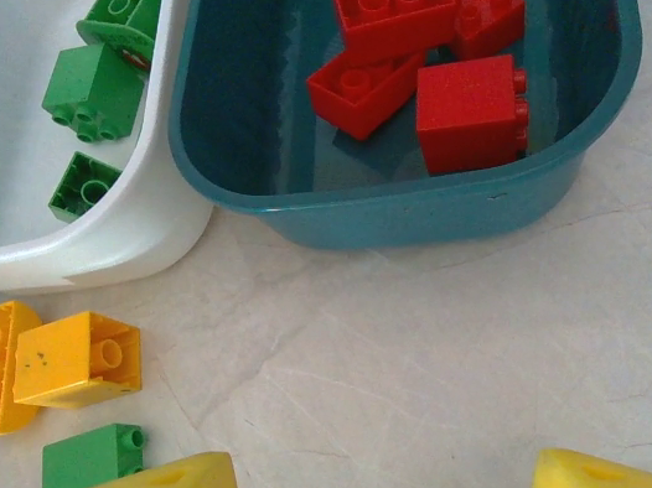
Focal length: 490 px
Operator: To put the small green brick at pixel (93,465) dead centre, is aiming the camera a bit more to the right the correct fix? Format: JSON
Robot: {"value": "no"}
Operator: On a centred gripper, which side is a bumper pad against the white tub at pixel (122,242) least needed, right or left? Format: JSON
Robot: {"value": "right"}
Operator: When the small green brick at pixel (93,465) is dragged toward the photo's centre, which side of it leads, left or right? Format: JSON
Robot: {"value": "right"}
Operator: If the yellow-orange brick at pixel (82,356) were moved to the opposite side of the gripper, would it then be to the left of the gripper from the camera's view? Format: JSON
Robot: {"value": "no"}
